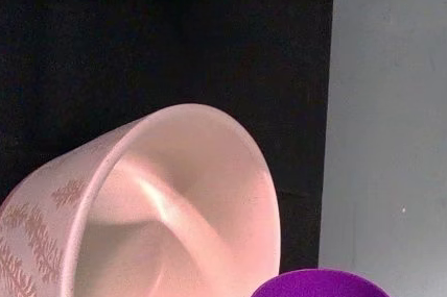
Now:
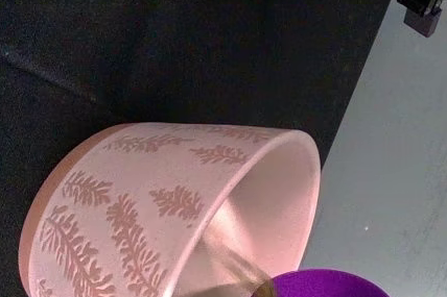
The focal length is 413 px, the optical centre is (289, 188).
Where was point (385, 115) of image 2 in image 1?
[384, 94]
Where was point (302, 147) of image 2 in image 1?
[211, 121]
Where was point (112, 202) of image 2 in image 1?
[27, 218]
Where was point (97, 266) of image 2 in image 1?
[23, 274]
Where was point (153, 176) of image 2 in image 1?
[55, 182]
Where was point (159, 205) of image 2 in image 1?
[56, 201]
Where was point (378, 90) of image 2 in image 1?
[368, 73]
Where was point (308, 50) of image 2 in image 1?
[250, 51]
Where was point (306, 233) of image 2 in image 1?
[273, 210]
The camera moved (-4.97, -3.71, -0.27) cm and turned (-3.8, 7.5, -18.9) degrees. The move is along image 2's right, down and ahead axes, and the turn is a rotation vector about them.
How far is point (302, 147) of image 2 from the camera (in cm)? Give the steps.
Same point in image 1: (211, 121)
Lens distortion: small
With the camera's turn undone = (211, 121) rotated by (3.8, -7.5, 18.9) degrees = (185, 59)
Disparity in x = 185 − 302 = -117 px
Pixels from centre = 185 − 289 = -104 px
Depth = (focal length × move right − pixels from centre × move ahead) / disparity = (413 × (-4.97) − (-104) × (-0.27)) / (-117) = (-2052.61 − 28.08) / (-117) = -2080.69 / (-117) = 17.8 cm
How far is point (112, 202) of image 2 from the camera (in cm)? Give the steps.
Same point in image 1: (27, 218)
Lens distortion: small
With the camera's turn undone = (27, 218) rotated by (3.8, -7.5, 18.9) degrees = (-47, 88)
Disparity in x = -47 − 112 = -159 px
Pixels from centre = -47 − 289 = -336 px
Depth = (focal length × move right − pixels from centre × move ahead) / disparity = (413 × (-4.97) − (-336) × (-0.27)) / (-159) = (-2052.61 − 90.72) / (-159) = -2143.33 / (-159) = 13.5 cm
